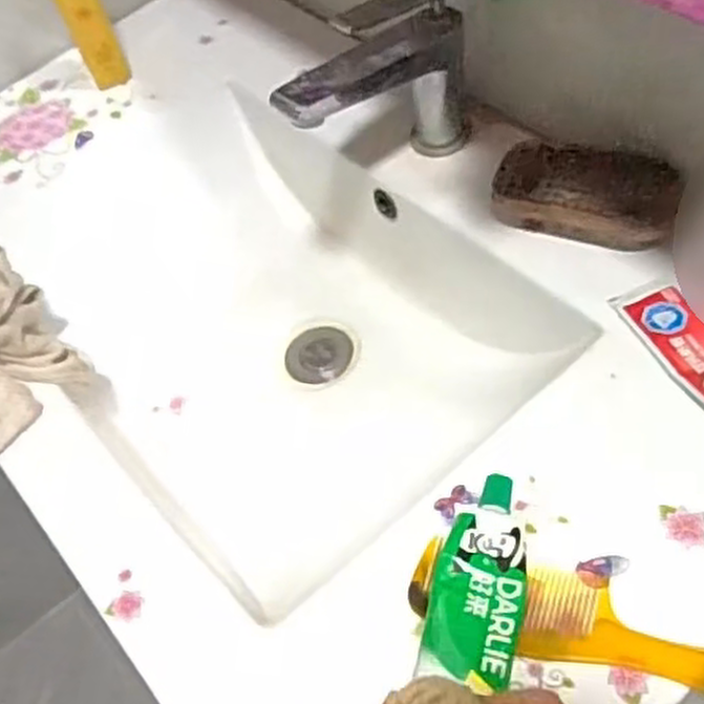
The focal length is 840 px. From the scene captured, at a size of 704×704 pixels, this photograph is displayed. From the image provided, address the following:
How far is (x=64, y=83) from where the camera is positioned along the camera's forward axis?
84.3cm

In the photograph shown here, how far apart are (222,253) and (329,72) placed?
0.237m

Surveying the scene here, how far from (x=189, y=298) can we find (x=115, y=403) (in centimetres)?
11.7

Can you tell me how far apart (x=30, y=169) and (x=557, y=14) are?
1.564 feet

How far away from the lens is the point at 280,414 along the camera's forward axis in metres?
0.734

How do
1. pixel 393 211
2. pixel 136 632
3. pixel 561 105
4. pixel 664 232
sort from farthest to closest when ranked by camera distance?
pixel 393 211 > pixel 561 105 > pixel 664 232 > pixel 136 632

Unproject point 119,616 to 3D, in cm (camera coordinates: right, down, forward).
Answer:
(-13.6, 15.5, 48.8)

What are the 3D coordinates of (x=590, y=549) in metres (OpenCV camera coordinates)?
(0.132, 0.110, 0.460)

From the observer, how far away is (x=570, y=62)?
605mm

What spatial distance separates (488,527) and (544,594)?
0.157 feet

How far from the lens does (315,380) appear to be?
0.741 m

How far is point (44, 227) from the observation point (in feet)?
2.495

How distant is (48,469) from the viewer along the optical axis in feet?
1.865

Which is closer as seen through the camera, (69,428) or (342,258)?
(69,428)

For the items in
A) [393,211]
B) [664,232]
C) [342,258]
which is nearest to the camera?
[664,232]

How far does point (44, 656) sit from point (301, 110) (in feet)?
3.503

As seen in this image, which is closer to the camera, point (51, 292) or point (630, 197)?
point (630, 197)

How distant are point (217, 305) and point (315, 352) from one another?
103 mm

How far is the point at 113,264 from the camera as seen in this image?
2.517ft

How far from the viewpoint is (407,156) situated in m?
0.690

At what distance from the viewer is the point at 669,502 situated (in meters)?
0.473

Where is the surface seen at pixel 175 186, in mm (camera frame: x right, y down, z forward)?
(-164, -154, 786)

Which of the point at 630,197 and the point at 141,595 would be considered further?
the point at 630,197
